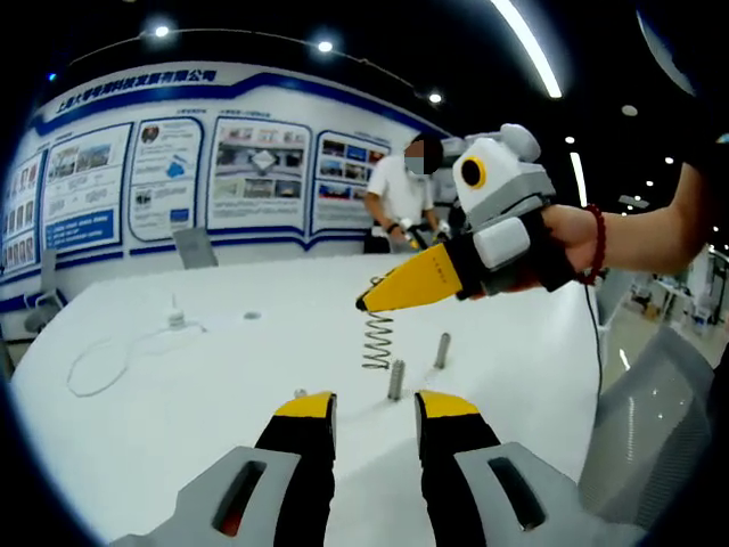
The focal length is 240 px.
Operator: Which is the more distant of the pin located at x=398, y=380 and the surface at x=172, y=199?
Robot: surface at x=172, y=199
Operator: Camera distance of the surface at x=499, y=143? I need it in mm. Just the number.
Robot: 153
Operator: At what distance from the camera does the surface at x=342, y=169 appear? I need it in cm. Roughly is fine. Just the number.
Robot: 236
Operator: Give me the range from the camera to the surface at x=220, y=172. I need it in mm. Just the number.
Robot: 1624
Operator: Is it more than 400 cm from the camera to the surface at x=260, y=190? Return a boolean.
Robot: False
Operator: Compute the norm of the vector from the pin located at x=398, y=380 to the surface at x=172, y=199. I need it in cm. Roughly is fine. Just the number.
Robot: 218
